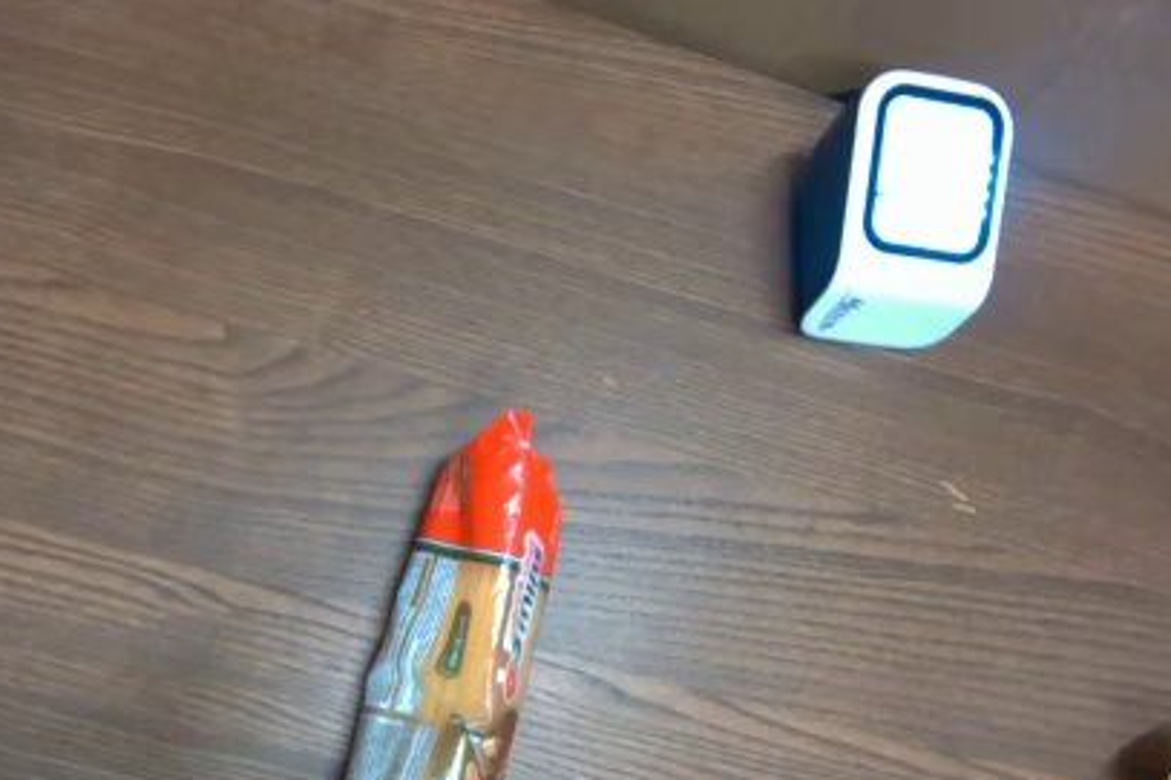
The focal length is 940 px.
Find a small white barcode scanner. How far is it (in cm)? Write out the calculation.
Location: (899, 208)
Opposite edges: (878, 344), (918, 74)
Span in pixels = √((918 − 878)² + (344 − 74)²) = 273 px
True span ≈ 13.8 cm
Depth = focal length × true span / span in pixels = 940 × 13.8 / 273 = 47.5 cm
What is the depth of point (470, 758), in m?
0.40
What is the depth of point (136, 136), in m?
0.48
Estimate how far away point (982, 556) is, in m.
0.52
